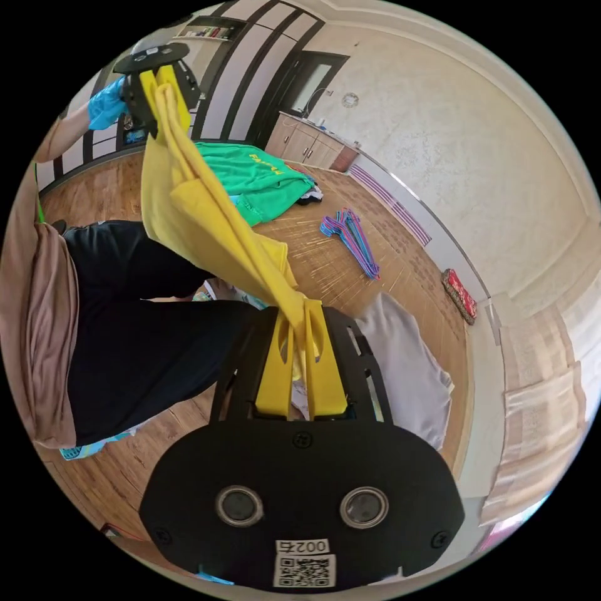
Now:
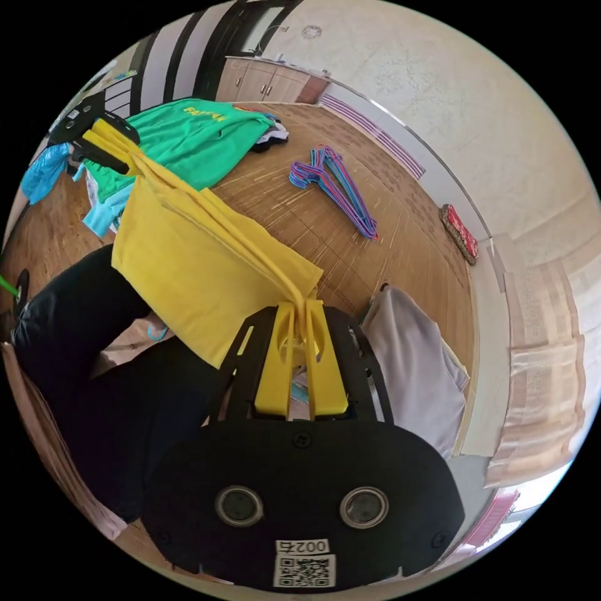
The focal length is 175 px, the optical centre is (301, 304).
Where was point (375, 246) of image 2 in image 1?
[377, 286]
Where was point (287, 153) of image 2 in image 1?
[320, 210]
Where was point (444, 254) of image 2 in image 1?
[441, 309]
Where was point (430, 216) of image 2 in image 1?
[431, 277]
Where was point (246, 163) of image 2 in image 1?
[292, 210]
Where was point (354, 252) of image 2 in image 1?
[360, 286]
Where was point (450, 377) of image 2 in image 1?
[433, 370]
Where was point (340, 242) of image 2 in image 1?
[350, 277]
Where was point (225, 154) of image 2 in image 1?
[280, 200]
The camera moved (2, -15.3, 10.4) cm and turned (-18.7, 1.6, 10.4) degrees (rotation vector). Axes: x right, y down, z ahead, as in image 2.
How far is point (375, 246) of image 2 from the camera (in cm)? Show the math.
In image 1: (377, 286)
Lens distortion: too large to triangulate
Estimated depth: about 52.1 cm
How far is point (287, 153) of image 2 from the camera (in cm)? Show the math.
In image 1: (320, 210)
Lens distortion: too large to triangulate
Estimated depth: about 49.1 cm
